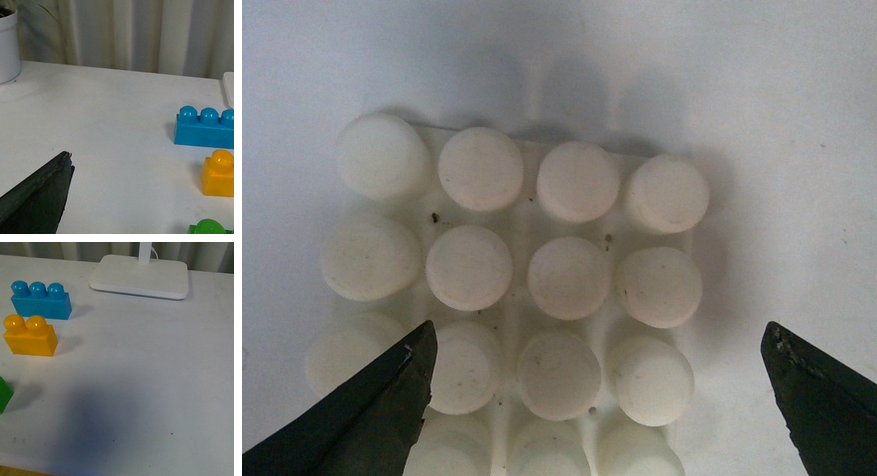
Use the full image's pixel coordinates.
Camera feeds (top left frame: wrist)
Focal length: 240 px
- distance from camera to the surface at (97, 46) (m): 0.69
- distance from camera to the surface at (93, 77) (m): 0.60
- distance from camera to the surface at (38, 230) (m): 0.08
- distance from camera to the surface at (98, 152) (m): 0.37
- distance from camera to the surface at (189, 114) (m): 0.35
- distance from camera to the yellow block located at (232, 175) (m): 0.27
